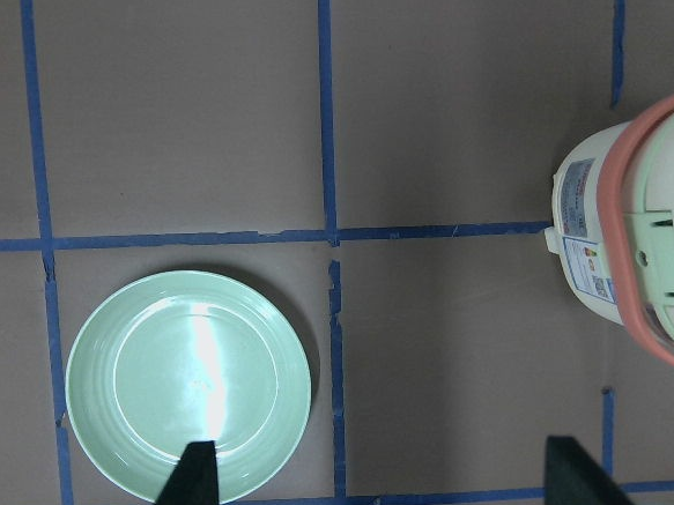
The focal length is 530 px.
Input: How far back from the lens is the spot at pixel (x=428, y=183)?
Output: About 18.1 in from the camera.
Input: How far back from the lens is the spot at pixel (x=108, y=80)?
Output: About 17.5 in from the camera.
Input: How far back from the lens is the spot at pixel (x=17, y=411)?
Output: About 18.4 in from the camera.
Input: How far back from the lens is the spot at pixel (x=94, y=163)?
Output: About 17.7 in from the camera.
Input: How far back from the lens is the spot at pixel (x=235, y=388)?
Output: About 18.4 in from the camera.
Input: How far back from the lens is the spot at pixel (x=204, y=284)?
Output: About 17.9 in from the camera.
